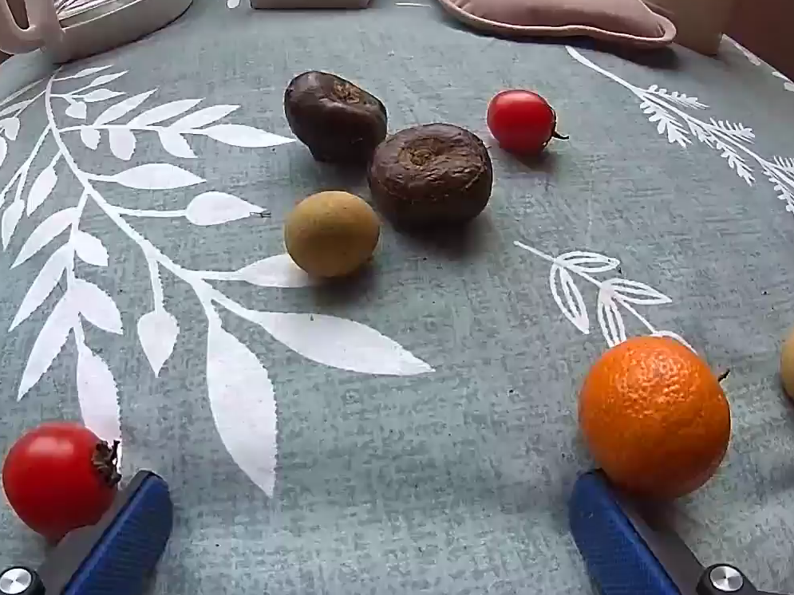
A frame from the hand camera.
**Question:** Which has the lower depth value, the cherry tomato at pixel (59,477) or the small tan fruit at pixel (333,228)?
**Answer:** cherry tomato

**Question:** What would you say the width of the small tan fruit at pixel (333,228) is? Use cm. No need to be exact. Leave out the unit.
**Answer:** 3

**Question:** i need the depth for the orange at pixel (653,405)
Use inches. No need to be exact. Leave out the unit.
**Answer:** 3

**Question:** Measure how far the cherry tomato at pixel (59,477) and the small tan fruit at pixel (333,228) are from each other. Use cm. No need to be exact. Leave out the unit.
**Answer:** 10

